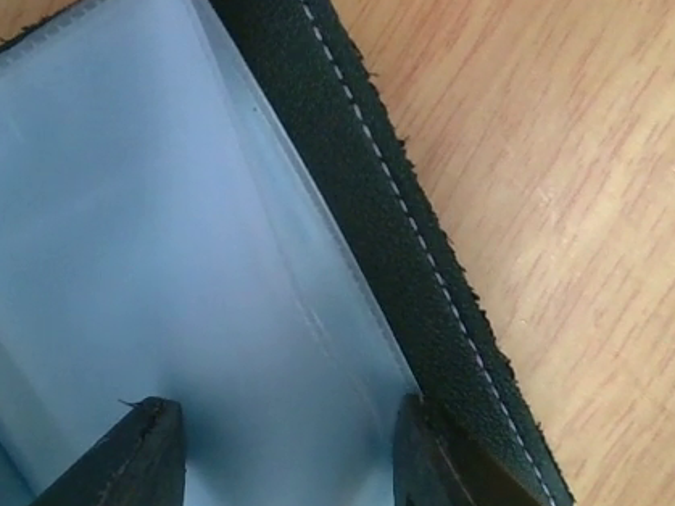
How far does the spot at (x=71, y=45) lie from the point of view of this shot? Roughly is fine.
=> About 8 cm.
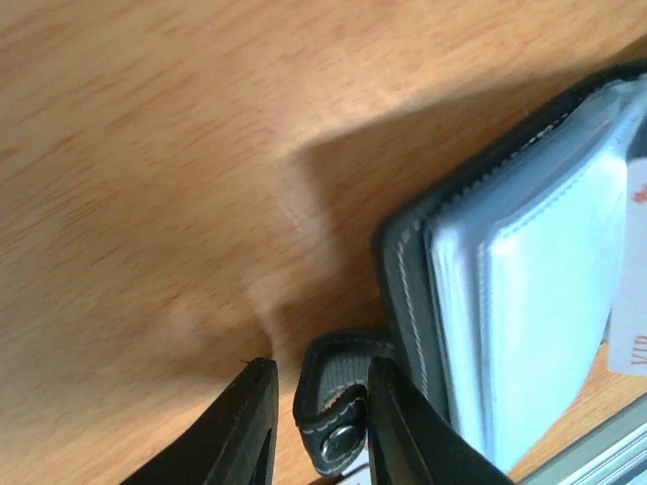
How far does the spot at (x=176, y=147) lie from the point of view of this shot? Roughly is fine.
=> About 7 cm.
